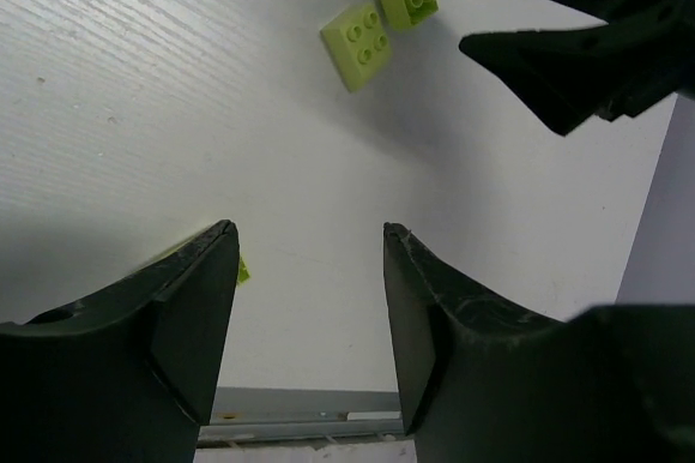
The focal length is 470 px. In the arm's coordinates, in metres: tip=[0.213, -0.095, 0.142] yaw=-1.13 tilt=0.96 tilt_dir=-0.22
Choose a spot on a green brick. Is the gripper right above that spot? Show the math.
Green brick: pixel (355, 37)
Going straight down, the gripper lands at: (155, 177)
Offset right in the picture: about 0.120 m
Offset up in the picture: about 0.077 m
Picture right, in the arm's axes = (cos(yaw), sin(yaw)) = (cos(-1.13), sin(-1.13)) = (0.427, -0.904)
Picture up, in the arm's axes = (-sin(yaw), cos(yaw)) = (0.904, 0.427)
Move = offset right * picture right + offset up * picture up = 0.120 * (0.427, -0.904) + 0.077 * (0.904, 0.427) = (0.121, -0.076) m
New position = tip + move = (0.213, -0.095) + (0.121, -0.076) = (0.334, -0.171) m
Distance to move = sqrt(0.121^2 + (-0.076)^2) = 0.143 m
Lined up (within 0.02 m)? 0.143 >= 0.02, so no
